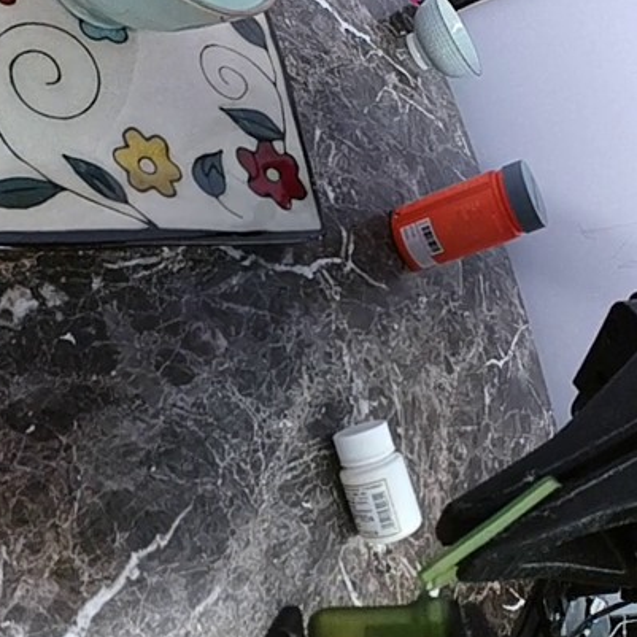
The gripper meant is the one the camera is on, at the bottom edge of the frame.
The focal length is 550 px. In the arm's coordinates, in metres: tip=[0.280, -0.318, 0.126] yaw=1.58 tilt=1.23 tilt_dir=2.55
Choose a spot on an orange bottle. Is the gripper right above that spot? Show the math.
Orange bottle: pixel (463, 221)
Where the gripper would land: (85, 595)
Gap right in the picture ≈ 0.191 m
Gap up in the picture ≈ 0.248 m
Picture right, in the arm's axes = (cos(yaw), sin(yaw)) = (cos(1.58), sin(1.58)) = (-0.009, 1.000)
Picture up, in the arm's axes = (-sin(yaw), cos(yaw)) = (-1.000, -0.009)
Move = gap right × picture right + gap up × picture up = 0.191 × (-0.009, 1.000) + 0.248 × (-1.000, -0.009) = (-0.250, 0.189) m
Goal = tip + move = (0.280, -0.318) + (-0.250, 0.189) = (0.030, -0.129) m
Distance to move = √((-0.250)² + 0.189²) = 0.313 m
Lined up (within 0.02 m)? 0.313 ≥ 0.02, so no
